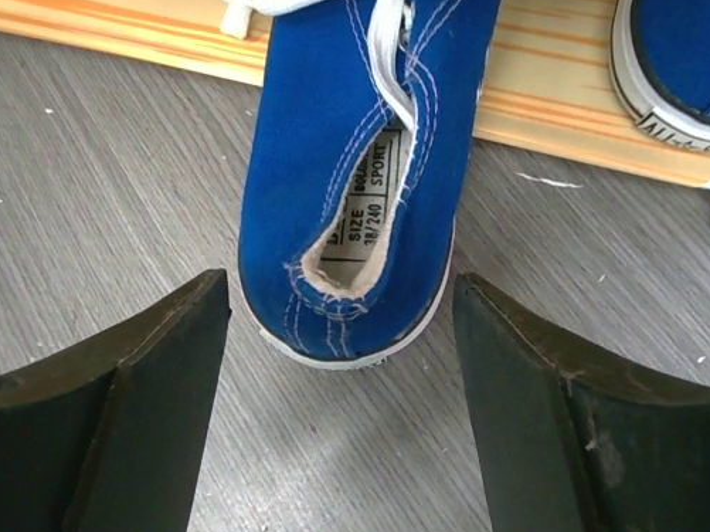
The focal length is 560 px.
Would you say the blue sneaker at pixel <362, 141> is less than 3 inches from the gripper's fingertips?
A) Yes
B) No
A
